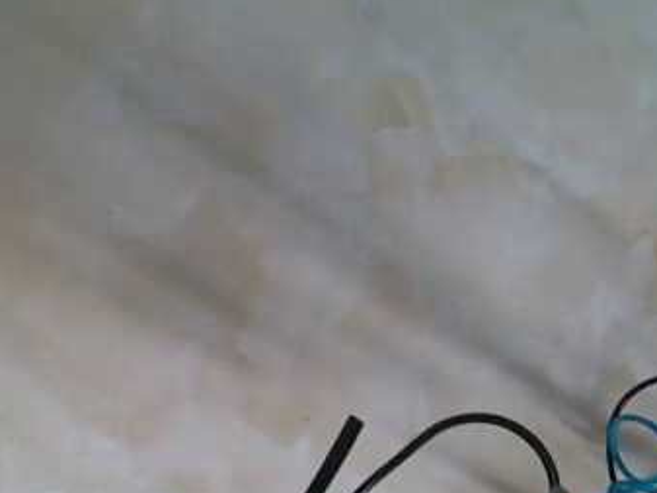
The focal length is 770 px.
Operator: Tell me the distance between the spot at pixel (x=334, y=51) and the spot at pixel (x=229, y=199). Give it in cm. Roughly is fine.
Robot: 4 cm
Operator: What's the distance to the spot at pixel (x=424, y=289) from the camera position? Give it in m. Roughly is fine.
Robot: 0.20 m
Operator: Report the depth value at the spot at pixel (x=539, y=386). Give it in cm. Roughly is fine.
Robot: 22 cm
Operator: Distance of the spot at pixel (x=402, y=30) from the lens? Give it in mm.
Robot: 189 mm
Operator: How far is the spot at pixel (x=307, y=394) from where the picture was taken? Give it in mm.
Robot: 190 mm
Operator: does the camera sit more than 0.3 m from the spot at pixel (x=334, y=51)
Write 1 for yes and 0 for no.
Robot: 0
